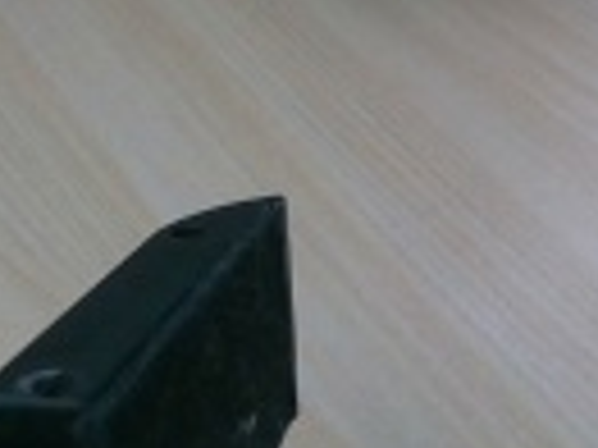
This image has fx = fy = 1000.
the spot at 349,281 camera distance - 19.3 centimetres
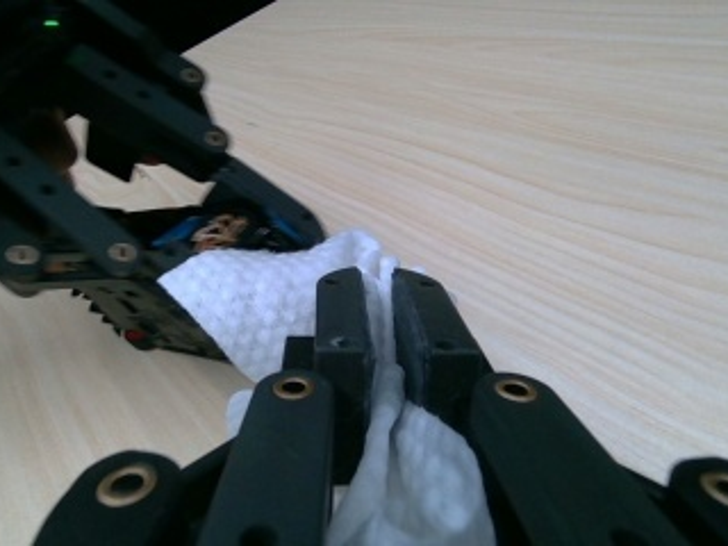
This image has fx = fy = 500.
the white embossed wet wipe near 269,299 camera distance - 10.3 centimetres
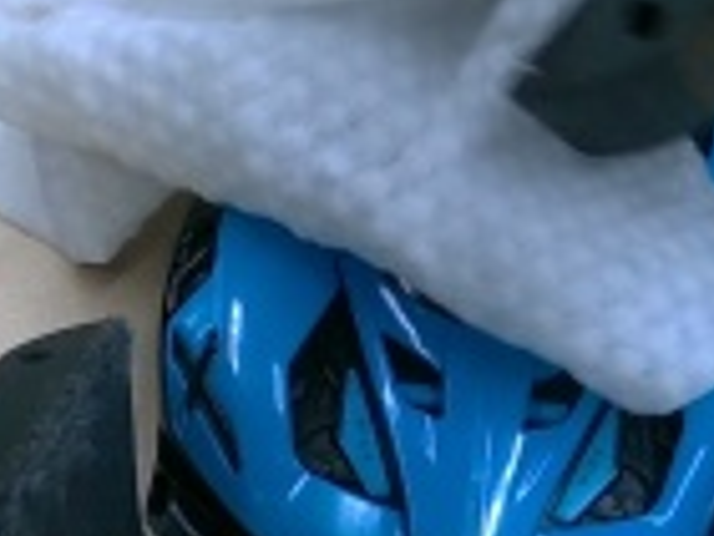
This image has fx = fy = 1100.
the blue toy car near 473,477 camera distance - 9.4 centimetres
